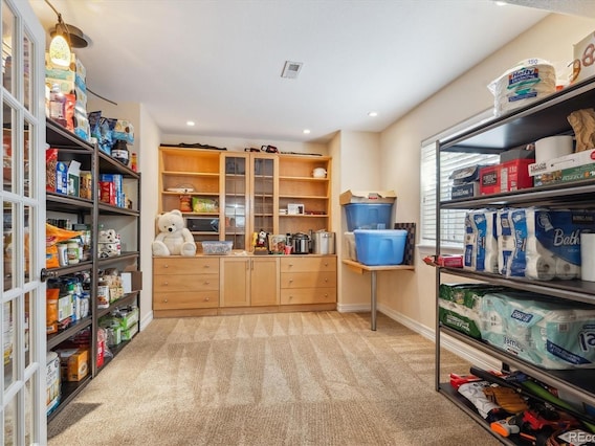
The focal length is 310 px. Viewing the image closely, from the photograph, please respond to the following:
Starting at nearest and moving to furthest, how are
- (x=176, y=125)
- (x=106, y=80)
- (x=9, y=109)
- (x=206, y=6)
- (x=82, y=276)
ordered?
(x=9, y=109), (x=206, y=6), (x=82, y=276), (x=106, y=80), (x=176, y=125)

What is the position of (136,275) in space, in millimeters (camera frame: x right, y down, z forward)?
(-1561, 514, 3032)

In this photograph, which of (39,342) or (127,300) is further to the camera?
(127,300)

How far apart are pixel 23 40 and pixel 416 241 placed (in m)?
3.29

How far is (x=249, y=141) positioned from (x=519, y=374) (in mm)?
3996

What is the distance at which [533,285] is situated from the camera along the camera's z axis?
4.51ft

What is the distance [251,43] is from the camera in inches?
86.8

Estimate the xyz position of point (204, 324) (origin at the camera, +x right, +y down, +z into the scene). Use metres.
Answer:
(-1.06, 1.16, 3.56)

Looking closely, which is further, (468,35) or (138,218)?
(138,218)

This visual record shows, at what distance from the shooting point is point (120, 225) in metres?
3.26

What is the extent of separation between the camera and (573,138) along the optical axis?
1.40 m

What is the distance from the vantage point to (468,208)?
222cm

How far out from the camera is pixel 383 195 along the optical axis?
373 centimetres

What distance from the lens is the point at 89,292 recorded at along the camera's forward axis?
7.26 ft

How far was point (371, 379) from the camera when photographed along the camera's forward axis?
2.20 m

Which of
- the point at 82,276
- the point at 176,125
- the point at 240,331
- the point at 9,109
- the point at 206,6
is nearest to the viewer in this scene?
the point at 9,109

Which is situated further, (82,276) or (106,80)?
(106,80)

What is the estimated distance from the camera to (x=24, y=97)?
1.31m

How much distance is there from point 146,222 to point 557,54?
12.5ft

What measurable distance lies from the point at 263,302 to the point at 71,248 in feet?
7.84

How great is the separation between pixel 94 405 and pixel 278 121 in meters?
3.19

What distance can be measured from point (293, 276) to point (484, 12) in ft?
10.5

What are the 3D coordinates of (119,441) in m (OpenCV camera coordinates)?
(-0.89, 1.10, 1.57)
